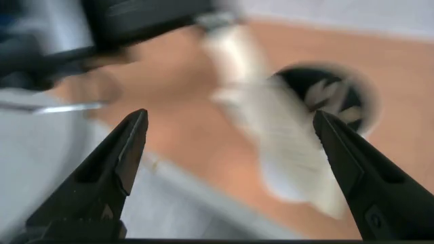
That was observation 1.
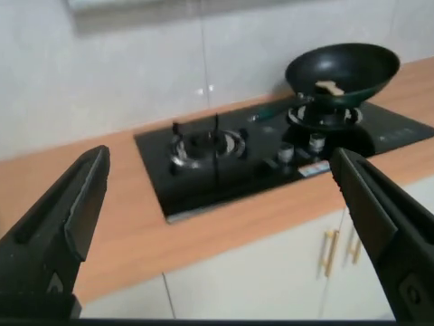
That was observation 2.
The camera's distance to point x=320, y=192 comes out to 24.4 in.
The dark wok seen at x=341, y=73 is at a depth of 32.6 in.
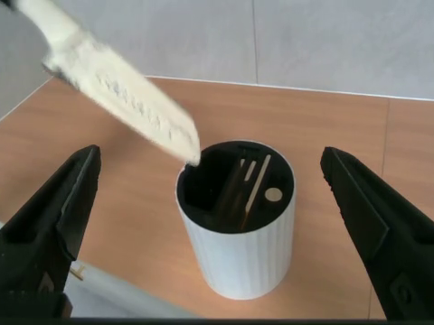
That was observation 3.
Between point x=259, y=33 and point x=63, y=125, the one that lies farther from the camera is point x=63, y=125.
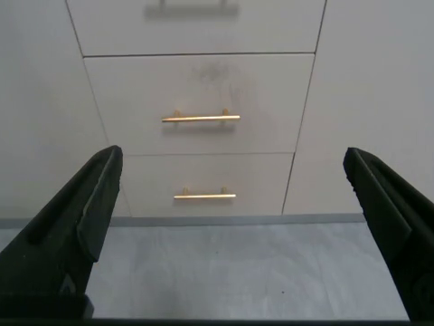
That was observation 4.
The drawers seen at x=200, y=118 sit 22.2 in from the camera.
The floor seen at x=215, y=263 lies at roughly 32.3 in from the camera.
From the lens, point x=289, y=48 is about 19.8 in away.
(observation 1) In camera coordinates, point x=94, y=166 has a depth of 3.2 in.
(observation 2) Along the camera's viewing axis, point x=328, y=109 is 29.0 in out.
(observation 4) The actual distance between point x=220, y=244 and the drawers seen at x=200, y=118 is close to 17.2 in.
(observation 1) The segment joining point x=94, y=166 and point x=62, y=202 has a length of 0.7 in.
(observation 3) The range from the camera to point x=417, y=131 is 26.1 in.
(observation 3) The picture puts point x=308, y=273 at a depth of 19.0 in.
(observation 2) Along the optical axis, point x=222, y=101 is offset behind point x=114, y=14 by 11.3 in.
